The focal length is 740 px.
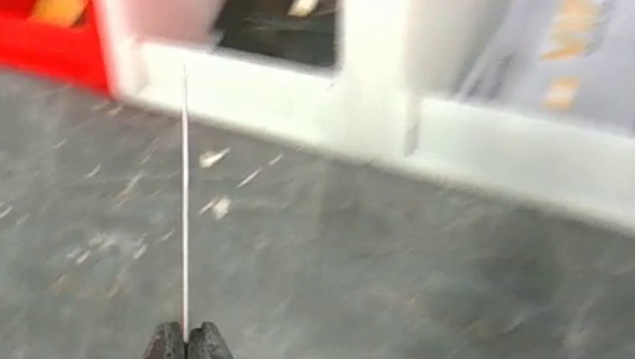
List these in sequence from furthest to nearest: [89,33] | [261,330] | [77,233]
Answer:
1. [77,233]
2. [89,33]
3. [261,330]

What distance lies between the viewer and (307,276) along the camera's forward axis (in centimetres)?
28.6

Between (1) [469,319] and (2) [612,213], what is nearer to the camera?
(2) [612,213]

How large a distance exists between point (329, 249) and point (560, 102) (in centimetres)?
9.5

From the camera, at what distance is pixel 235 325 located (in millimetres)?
287

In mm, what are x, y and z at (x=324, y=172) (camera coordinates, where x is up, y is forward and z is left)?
(2, 301, -2)

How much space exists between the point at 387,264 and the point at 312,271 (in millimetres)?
29

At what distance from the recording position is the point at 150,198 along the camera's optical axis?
0.326 m

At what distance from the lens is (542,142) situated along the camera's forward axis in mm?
230

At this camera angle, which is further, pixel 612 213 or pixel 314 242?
pixel 314 242

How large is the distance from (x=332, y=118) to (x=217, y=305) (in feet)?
0.296

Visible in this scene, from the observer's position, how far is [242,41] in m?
0.334

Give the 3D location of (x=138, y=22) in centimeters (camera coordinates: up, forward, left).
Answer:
(6.4, 30.2, 7.4)

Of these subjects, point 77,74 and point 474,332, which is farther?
point 77,74

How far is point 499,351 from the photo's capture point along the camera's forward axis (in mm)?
252

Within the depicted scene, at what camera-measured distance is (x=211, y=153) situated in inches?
12.74

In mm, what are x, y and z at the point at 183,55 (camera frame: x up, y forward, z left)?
(48, 289, 53)

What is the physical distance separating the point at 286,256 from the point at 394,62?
91mm

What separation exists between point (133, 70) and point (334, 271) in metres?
0.116

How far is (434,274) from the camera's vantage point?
0.883 feet

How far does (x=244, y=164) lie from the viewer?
1.036ft

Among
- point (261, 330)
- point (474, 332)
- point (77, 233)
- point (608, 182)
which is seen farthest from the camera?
point (77, 233)

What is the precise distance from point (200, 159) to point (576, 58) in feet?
0.497
